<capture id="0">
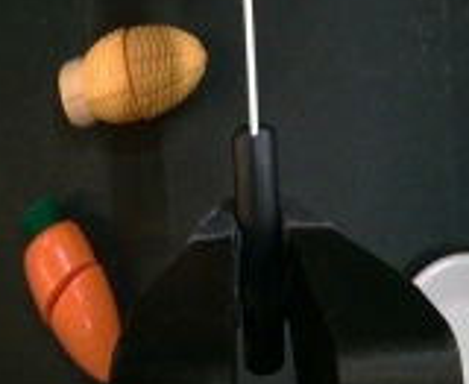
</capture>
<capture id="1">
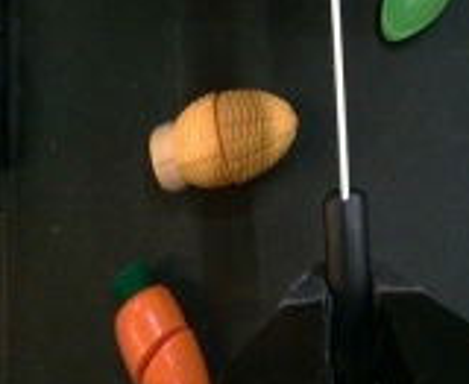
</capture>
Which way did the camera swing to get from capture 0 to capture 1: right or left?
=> Left
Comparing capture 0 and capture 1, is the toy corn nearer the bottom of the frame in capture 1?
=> Yes
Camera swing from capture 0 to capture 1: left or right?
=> Left
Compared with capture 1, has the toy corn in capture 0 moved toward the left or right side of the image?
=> Left
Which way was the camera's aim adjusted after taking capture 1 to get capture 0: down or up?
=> Down
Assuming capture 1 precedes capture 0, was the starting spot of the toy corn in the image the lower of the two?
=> Yes
